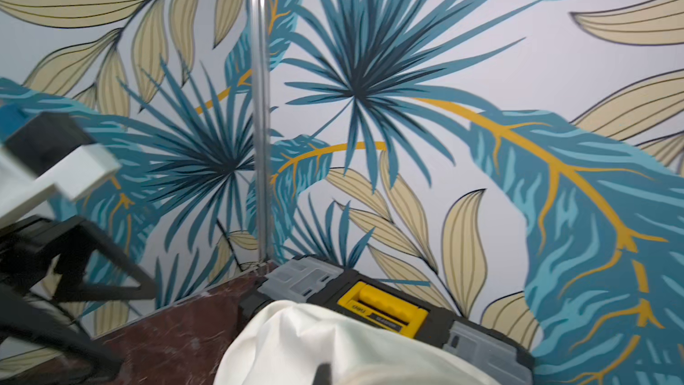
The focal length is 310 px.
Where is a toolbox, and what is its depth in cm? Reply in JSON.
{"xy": [309, 280], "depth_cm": 50.9}
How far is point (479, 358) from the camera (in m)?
0.379
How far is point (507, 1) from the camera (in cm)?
43.5
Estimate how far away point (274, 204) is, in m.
0.891
